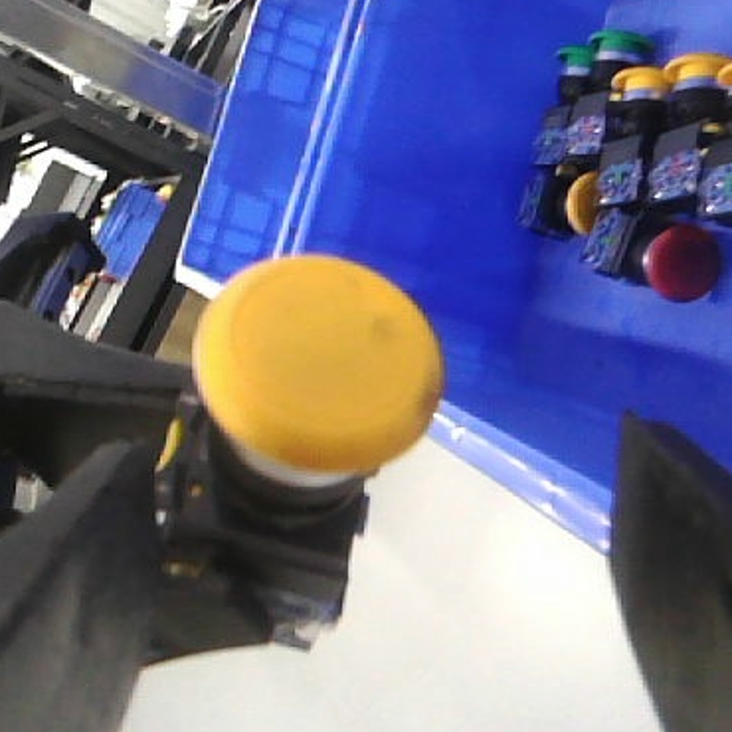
* **tool tip to the yellow button at pixel [319, 368] along axis (m):** 0.034
* **lateral correction for the yellow button at pixel [319, 368] (m; positive means right):** -0.010
